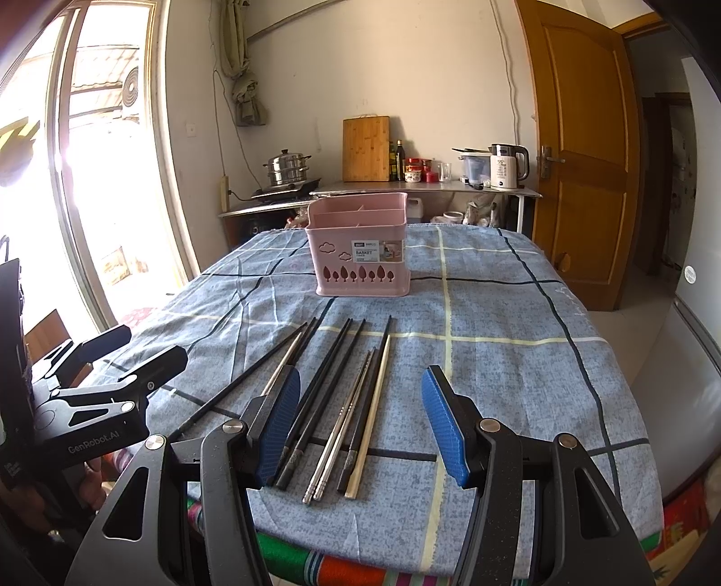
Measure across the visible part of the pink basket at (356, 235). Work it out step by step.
Real size ≈ 14.0 cm
Edges: (310, 247), (404, 244)
Size in pixels = √((404 − 310)² + (247 − 244)²) = 94 px
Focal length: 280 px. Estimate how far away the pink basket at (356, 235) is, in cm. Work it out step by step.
Distance from the camera = focal length × real size / size in pixels = 280 × 14.0 / 94 = 41.7 cm
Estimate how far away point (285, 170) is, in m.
1.485
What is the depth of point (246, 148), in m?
1.650
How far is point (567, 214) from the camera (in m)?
1.165
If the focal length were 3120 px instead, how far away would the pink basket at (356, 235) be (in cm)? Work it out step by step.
Distance from the camera = focal length × real size / size in pixels = 3120 × 14.0 / 94 = 464.7 cm
